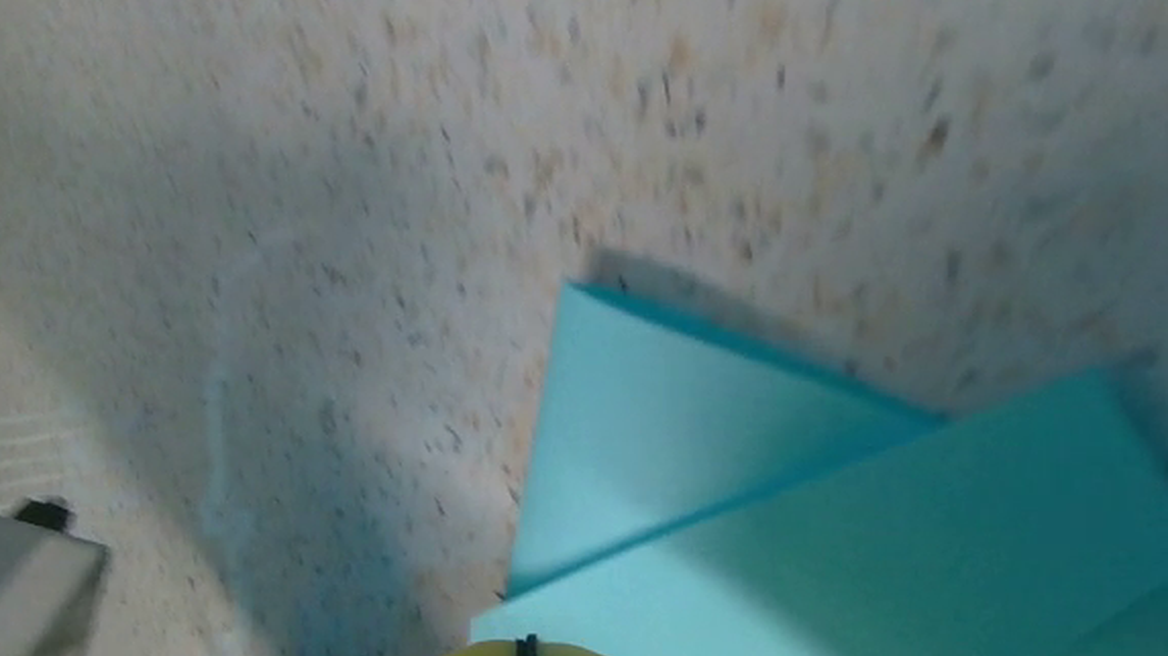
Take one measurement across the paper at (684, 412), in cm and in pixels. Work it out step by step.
Actual span ≈ 3.1 cm
Endpoints: (641, 303), (722, 507)
Span in the image = √((722 − 641)² + (507 − 303)²) = 219 px
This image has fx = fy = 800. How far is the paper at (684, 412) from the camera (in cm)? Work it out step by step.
Distance = focal length × actual span / span in the image = 800 × 3.1 / 219 = 11.3 cm
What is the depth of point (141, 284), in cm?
26.5
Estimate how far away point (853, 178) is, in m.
0.093
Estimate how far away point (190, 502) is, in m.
0.257
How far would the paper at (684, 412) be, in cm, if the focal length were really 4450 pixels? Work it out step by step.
Distance = focal length × actual span / span in the image = 4450 × 3.1 / 219 = 63.0 cm
